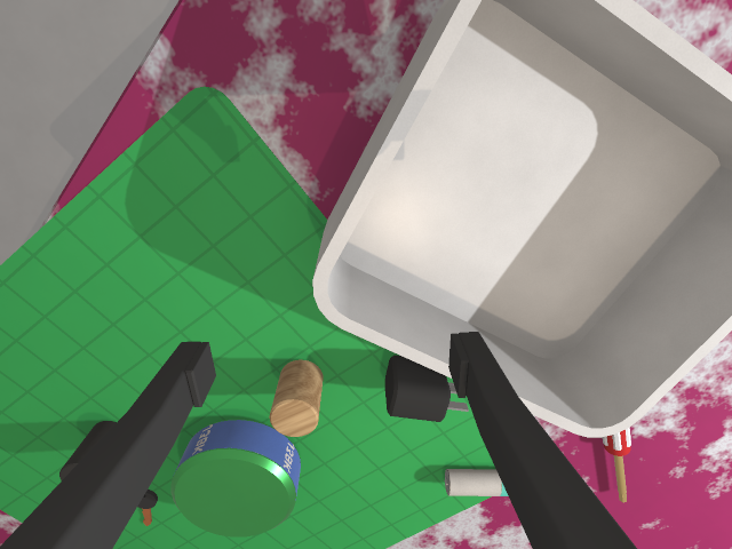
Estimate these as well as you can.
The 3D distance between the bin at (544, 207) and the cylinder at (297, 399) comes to 0.180m.
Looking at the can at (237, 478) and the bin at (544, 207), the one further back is the can.
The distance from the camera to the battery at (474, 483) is 0.315m.
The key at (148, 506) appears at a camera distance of 0.336m.
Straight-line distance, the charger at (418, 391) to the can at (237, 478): 0.136m.
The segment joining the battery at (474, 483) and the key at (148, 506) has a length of 0.254m.
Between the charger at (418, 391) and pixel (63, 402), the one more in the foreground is the charger at (418, 391).
